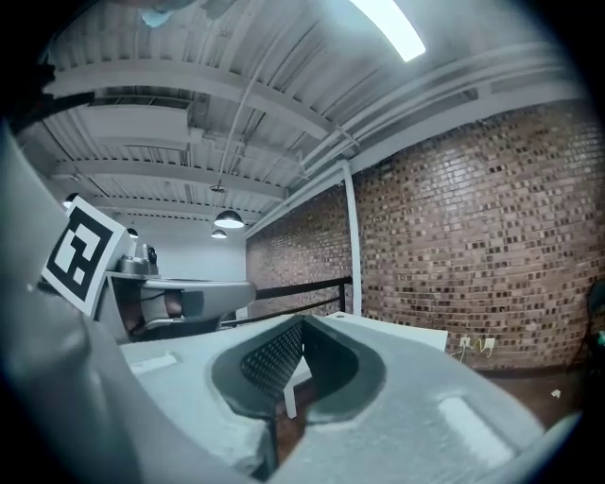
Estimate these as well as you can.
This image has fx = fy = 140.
Query: Compute the depth of the spot at (276, 193) in camera coordinates. Answer in m. Roughly is fine.
Result: 3.1 metres
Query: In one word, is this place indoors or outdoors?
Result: Indoors
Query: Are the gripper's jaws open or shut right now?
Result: The gripper looks slightly open, with a narrow gap between its dark fingertips.
Query: Along the viewing direction, how far away is the spot located at (398, 331) (m)? Roughly is fine.
Result: 0.6 metres
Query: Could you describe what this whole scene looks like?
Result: This is a wide fisheye view of a room with a long brick wall on the right and a white ceiling with exposed beams and pipes. Pale gripper parts with dark, textured pads fill the foreground, and a tilted black-and-white square marker is on the left. Dome-shaped lamps hang in the background, and a bright light glows overhead.
